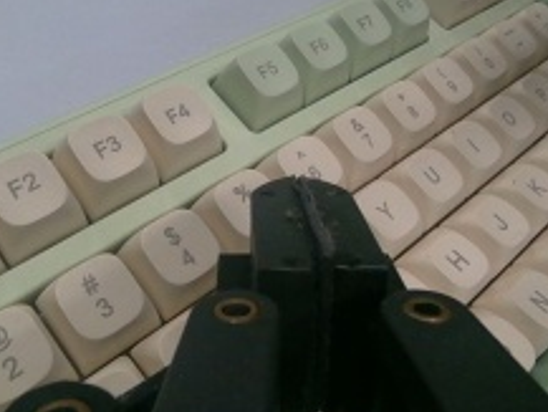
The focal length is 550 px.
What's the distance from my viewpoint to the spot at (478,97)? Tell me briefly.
Depth: 16.4 centimeters.
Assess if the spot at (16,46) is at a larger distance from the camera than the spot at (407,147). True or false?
True.
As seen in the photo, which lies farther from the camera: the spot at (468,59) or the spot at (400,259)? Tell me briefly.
The spot at (468,59) is further away.
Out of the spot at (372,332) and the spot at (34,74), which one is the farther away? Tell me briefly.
The spot at (34,74), I'd say.
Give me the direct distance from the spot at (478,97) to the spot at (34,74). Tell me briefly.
I'd say 13.7 centimeters.
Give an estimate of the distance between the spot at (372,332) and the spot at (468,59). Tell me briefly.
About 11.7 centimeters, straight-line.
